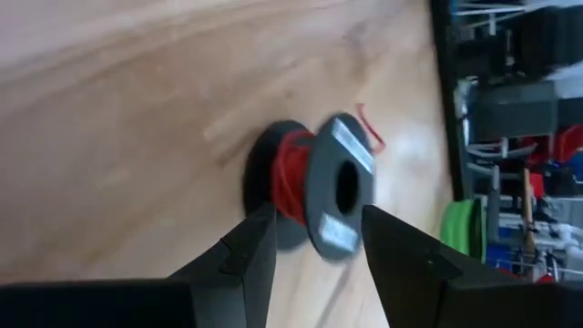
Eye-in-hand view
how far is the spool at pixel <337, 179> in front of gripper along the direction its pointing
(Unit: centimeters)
2.1

